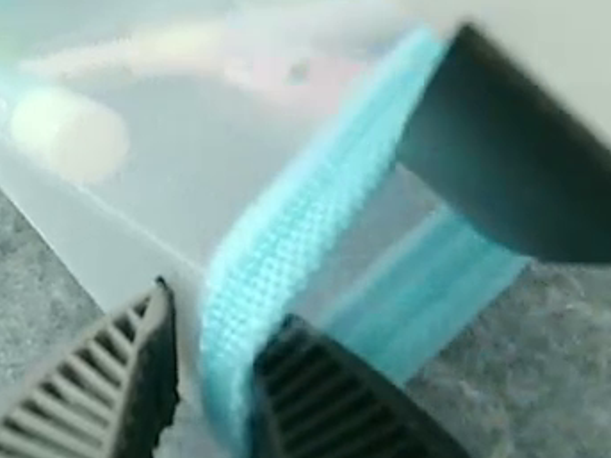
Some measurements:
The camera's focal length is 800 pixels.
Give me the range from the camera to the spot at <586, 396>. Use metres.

It's about 0.221 m away.

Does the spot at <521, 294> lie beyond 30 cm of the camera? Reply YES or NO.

NO

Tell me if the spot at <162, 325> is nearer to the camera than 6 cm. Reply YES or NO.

NO

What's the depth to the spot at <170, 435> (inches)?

8.1 in, roughly.

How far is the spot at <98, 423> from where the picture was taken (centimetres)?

I'd estimate 9.7 cm.

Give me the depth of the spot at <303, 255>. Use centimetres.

Maybe 11.2 cm.

